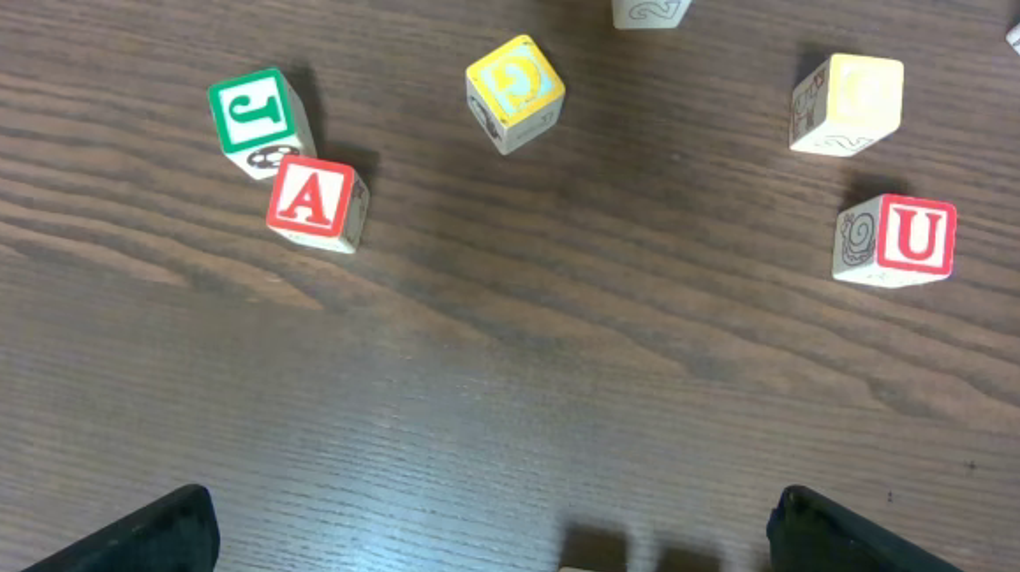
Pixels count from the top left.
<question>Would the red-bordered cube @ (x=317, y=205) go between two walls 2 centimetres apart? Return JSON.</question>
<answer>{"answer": false}</answer>
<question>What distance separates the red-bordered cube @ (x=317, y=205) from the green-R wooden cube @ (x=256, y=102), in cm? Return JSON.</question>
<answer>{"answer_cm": 4.9}</answer>
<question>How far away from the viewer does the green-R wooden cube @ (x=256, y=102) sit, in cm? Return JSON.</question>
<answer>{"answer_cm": 22.6}</answer>
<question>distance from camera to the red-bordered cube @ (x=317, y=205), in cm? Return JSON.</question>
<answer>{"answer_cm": 22.2}</answer>
